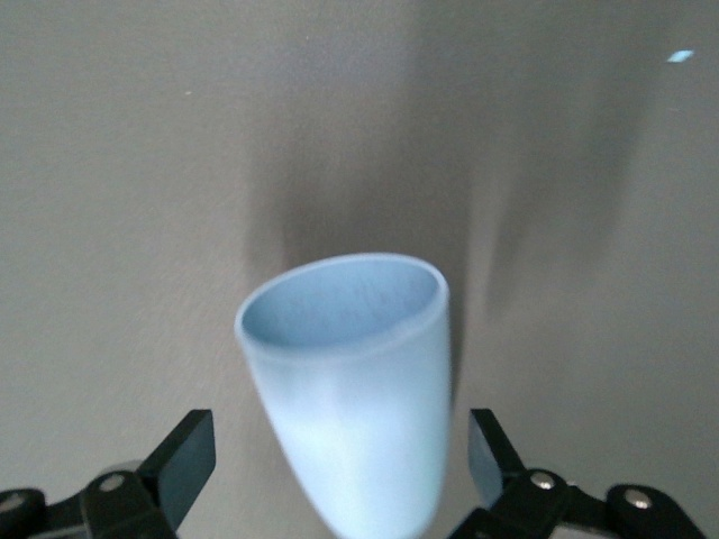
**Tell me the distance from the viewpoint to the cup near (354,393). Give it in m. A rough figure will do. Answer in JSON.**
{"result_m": 0.13}

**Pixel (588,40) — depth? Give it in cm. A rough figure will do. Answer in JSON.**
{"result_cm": 17}

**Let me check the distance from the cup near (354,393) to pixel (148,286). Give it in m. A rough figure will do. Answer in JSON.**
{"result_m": 0.11}

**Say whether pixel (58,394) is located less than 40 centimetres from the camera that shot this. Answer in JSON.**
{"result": true}

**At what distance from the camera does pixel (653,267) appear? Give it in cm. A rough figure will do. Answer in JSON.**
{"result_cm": 20}

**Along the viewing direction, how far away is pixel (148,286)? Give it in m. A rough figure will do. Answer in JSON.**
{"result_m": 0.19}

